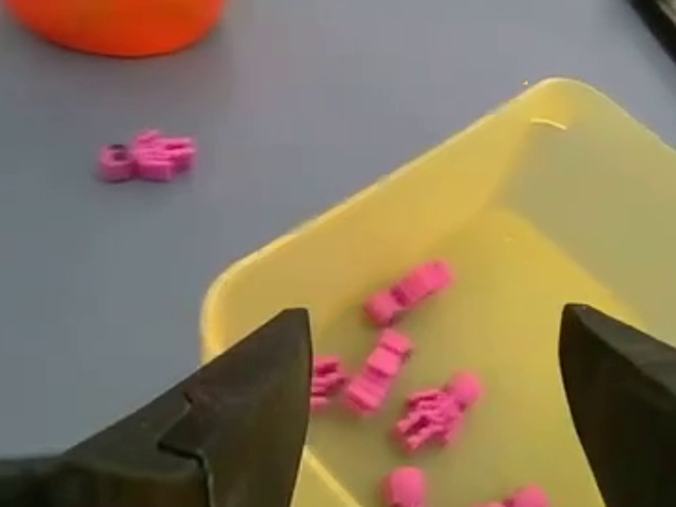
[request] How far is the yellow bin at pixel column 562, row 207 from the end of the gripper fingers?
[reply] About 6.8 inches
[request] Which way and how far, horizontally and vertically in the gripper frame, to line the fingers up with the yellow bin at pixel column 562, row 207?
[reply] Right: 2.7 inches, down: 0.9 inches
